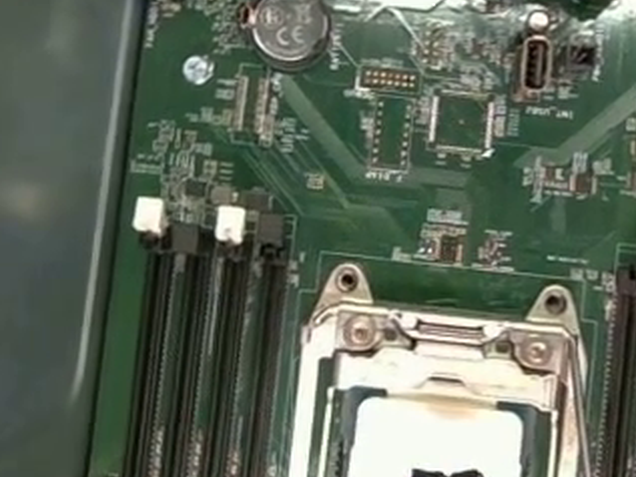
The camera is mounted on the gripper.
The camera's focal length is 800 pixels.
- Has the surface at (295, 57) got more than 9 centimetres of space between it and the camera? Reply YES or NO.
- YES
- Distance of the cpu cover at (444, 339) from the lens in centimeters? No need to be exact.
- 21 centimetres
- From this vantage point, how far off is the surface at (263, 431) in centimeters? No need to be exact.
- 22 centimetres
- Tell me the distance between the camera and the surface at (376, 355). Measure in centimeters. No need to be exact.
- 21 centimetres
